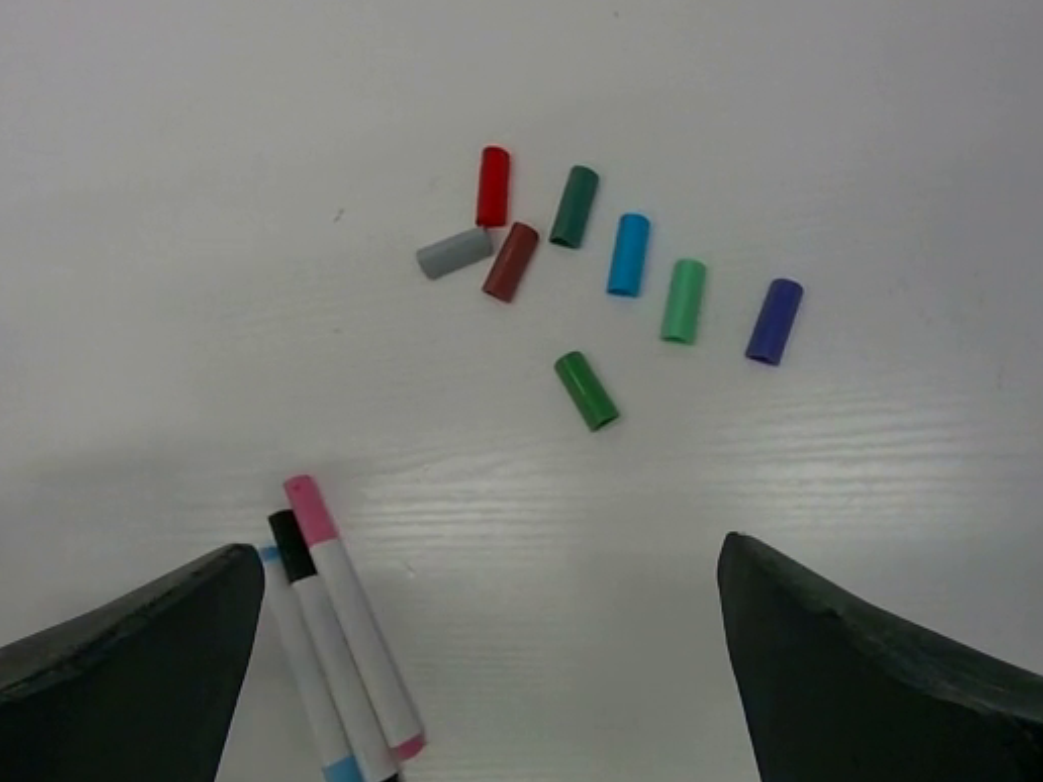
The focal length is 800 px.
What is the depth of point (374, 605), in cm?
32.5
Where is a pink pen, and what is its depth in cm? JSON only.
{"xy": [401, 724], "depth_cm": 31.2}
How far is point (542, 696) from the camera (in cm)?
30.6
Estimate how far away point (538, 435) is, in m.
0.316
